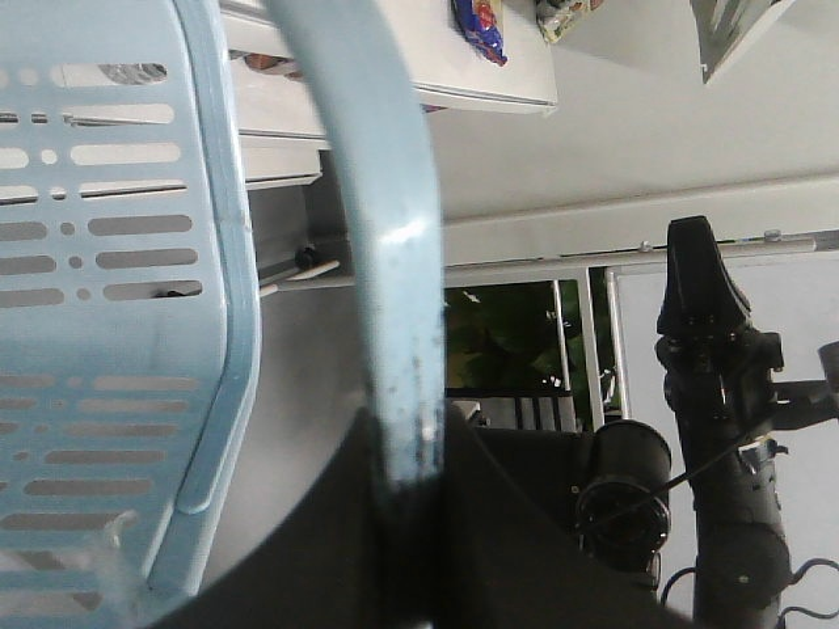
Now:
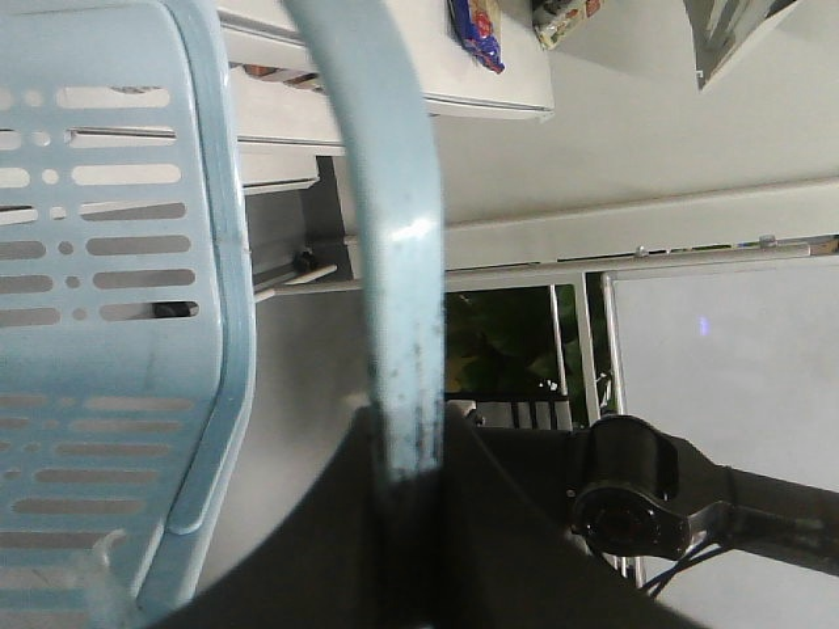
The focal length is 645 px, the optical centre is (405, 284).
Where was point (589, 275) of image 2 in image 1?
[592, 270]
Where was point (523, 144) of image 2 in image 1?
[526, 139]
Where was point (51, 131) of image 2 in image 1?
[48, 111]
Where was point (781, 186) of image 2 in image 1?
[787, 181]
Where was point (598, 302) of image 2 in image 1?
[602, 297]
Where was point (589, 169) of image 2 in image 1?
[592, 164]
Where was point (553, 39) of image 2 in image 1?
[557, 33]
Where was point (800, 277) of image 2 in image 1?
[805, 271]
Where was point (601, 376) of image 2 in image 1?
[604, 372]
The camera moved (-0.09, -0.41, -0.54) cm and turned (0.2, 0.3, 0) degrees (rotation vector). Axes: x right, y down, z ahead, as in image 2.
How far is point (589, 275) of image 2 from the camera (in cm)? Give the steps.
Same point in image 1: (592, 270)
Lens distortion: small
Corrected for the turn = (592, 270) rotated by (-0.2, -0.3, 0) degrees = (588, 272)
Disparity in y = 272 - 275 = -3 px, too small to triangulate
Estimated depth: about 121.2 cm
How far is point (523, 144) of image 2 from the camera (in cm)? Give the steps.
Same point in image 1: (526, 139)
Lens distortion: small
Corrected for the turn = (526, 139) rotated by (-0.2, -0.3, 0) degrees = (522, 142)
Disparity in y = 142 - 144 = -2 px, too small to triangulate
Estimated depth: about 144.5 cm
